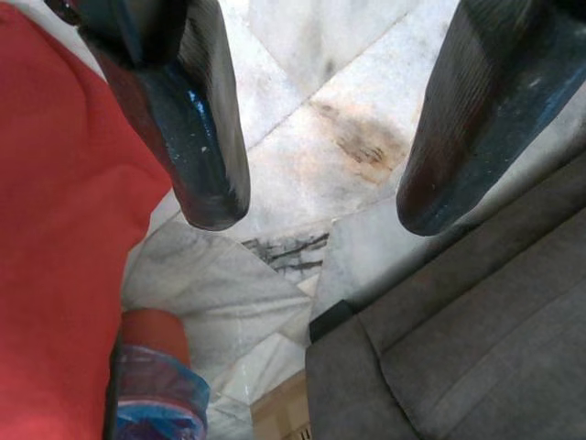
Which object lies further away from the lens, the point at (260, 314) or the point at (274, 177)? Tell me briefly. Answer: The point at (260, 314), by depth.
In terms of distance from the camera, does the point at (267, 344) exceed the pillow at (64, 229)? (yes/no) Answer: Yes
Please compare the point at (377, 277) and the point at (29, 208) and say which is nearer to the camera. Tell me briefly. Answer: Going with the point at (29, 208).
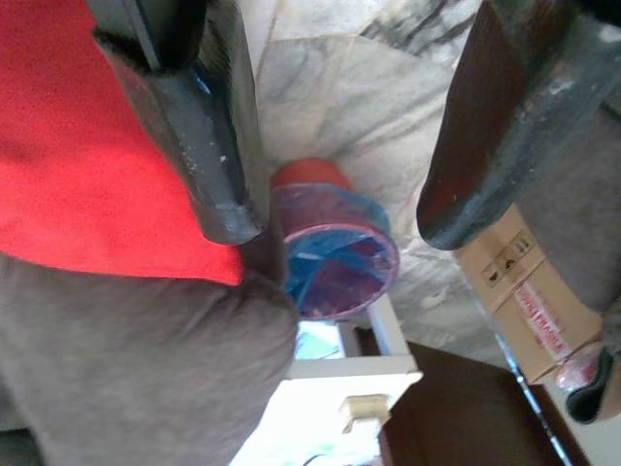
Which object lies further away from the lens, the point at (507, 144) or the point at (110, 94)? Tell me briefly. Answer: The point at (110, 94), by depth.
In terms of distance from the camera, does the point at (167, 428) exceed the point at (580, 276)? (yes/no) Answer: No
Please compare the point at (145, 308) and the point at (561, 371) and say which is nearer to the camera. Tell me briefly. Answer: Going with the point at (145, 308).
